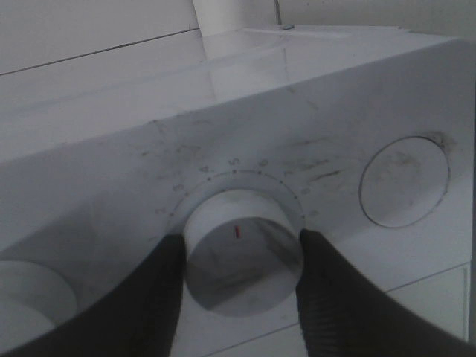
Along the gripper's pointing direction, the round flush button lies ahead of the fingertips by 2.2 centimetres.
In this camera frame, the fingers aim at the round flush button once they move up.
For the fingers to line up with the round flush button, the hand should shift 6.1 centimetres right.
